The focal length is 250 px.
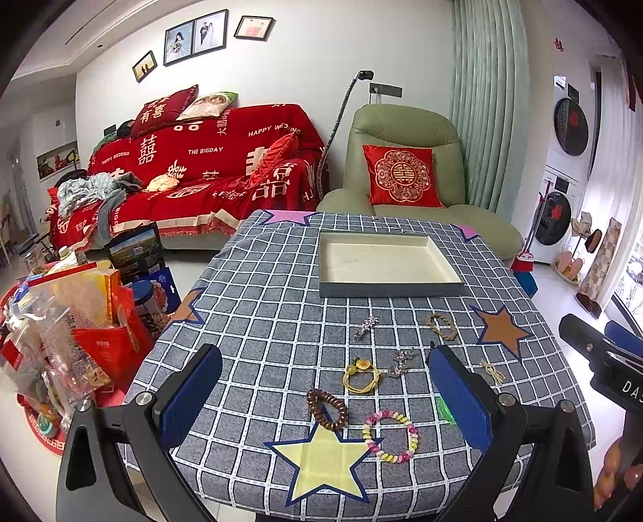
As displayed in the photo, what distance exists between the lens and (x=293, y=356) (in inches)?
13.05

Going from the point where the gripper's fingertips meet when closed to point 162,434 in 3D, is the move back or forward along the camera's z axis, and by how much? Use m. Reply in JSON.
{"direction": "back", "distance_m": 0.078}

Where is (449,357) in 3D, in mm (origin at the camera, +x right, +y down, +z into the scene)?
(54, 35, 93)

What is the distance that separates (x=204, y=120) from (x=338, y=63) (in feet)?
3.591

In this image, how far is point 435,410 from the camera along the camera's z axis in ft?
0.849

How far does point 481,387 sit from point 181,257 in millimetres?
1687

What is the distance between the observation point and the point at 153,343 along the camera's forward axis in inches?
20.24

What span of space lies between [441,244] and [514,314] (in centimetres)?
28.8

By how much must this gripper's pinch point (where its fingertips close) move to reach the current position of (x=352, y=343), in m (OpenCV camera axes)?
(0.041, 0.065, 0.223)

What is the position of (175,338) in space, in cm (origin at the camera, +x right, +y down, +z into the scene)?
(-23.4, 9.9, 33.0)

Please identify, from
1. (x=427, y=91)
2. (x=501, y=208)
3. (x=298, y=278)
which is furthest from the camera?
(x=427, y=91)

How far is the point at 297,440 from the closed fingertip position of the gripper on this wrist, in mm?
183

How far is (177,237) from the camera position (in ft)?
4.142

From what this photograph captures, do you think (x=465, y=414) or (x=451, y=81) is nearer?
(x=465, y=414)

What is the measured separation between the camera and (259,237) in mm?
596

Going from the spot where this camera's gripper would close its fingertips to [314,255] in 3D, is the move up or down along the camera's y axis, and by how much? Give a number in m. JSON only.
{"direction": "up", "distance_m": 0.079}

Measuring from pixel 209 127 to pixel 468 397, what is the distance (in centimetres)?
198.6

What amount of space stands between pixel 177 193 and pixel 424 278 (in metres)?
1.431

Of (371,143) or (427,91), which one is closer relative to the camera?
(371,143)

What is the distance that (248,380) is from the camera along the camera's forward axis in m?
0.294

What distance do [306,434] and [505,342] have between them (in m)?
0.359

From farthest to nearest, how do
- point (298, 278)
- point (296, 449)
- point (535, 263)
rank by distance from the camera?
point (535, 263), point (298, 278), point (296, 449)

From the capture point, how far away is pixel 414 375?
0.305 m

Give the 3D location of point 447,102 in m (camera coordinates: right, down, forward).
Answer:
(0.981, -1.369, 1.432)

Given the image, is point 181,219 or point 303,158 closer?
point 181,219

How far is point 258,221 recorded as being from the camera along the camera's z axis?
2.295 feet

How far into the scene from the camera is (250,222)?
2.273 feet
